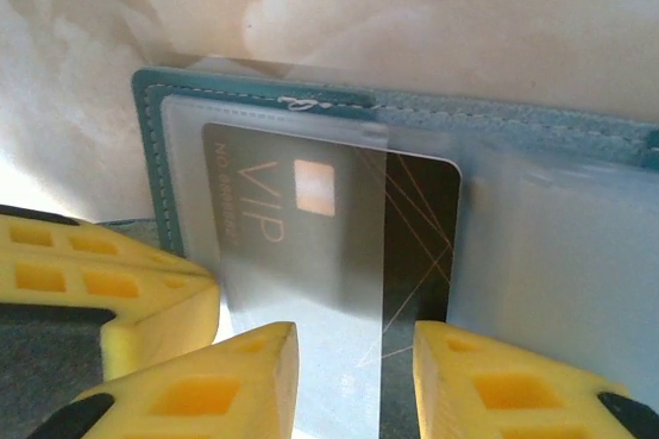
(1) how far is the card holder @ (151, 151) off the gripper centerline, left or right?
Solution: It comes to 47 mm to the left.
(2) how far do the fingers have to go forward to get to the card holder @ (151, 151)
Solution: About 30 mm, forward only.
(3) you need to point at the card holder @ (151, 151) - up or down in your camera picture?
Solution: Move the hand up.
